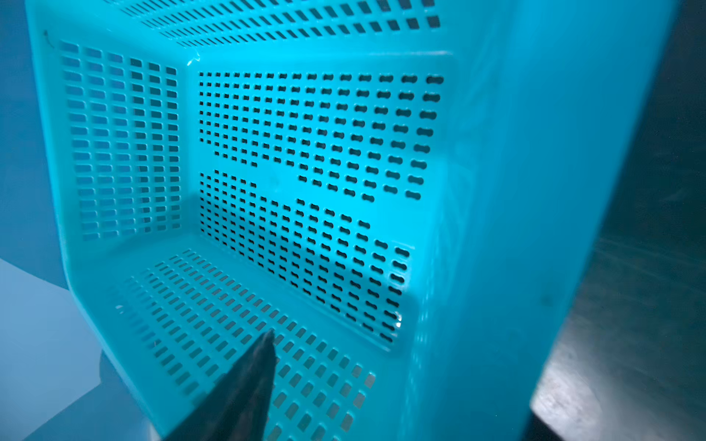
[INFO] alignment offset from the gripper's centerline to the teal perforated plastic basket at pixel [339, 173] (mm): left by 8 / up by 27
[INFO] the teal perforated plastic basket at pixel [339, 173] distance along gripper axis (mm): 109
